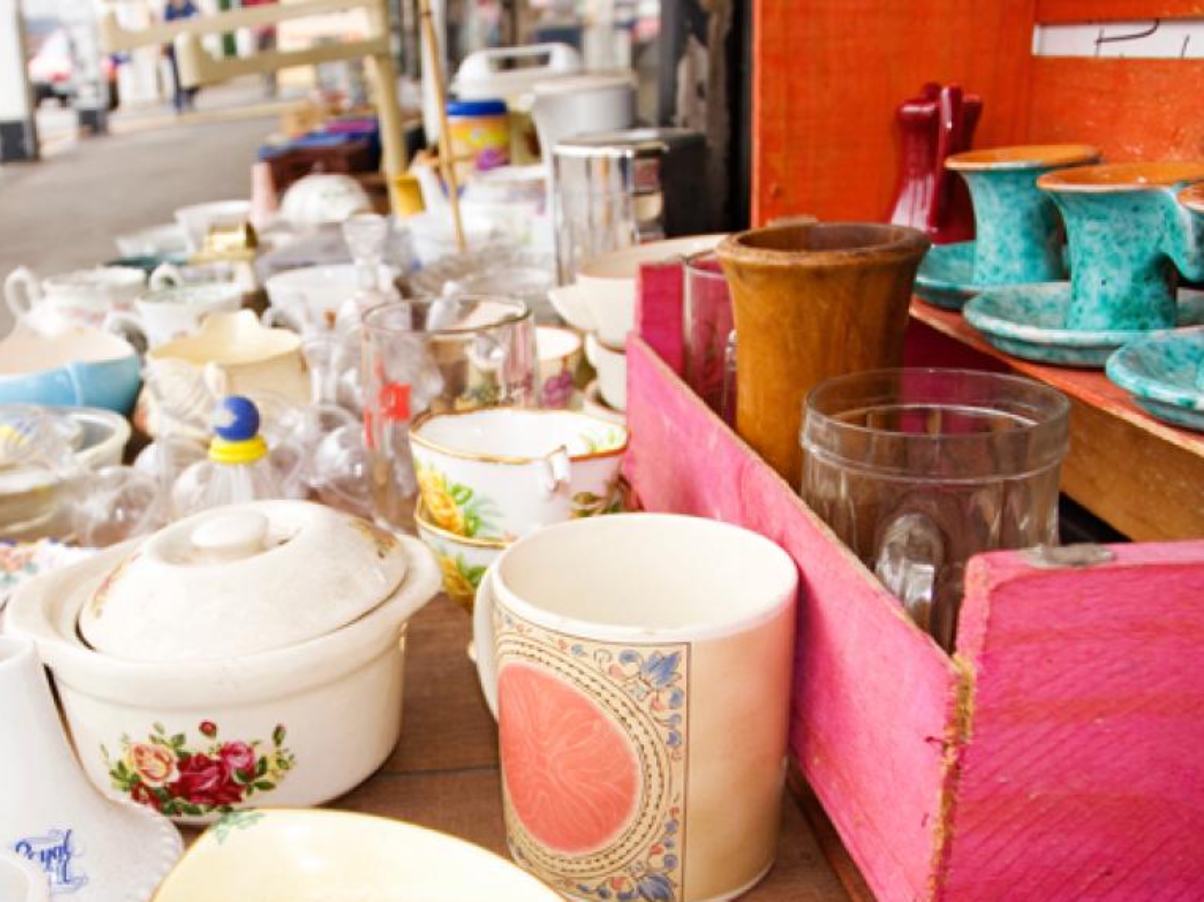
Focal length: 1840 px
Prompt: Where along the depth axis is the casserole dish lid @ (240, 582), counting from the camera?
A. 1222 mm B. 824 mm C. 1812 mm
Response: B.

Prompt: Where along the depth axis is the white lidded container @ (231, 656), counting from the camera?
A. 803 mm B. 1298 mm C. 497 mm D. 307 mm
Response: A.

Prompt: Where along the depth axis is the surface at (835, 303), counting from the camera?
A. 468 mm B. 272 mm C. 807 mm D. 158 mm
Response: C.

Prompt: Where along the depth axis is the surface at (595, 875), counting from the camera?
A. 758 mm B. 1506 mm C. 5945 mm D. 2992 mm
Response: A.

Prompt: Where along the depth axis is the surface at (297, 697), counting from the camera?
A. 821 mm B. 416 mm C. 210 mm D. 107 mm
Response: A.

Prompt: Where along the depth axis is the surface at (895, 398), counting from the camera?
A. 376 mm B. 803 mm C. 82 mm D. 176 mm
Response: B.

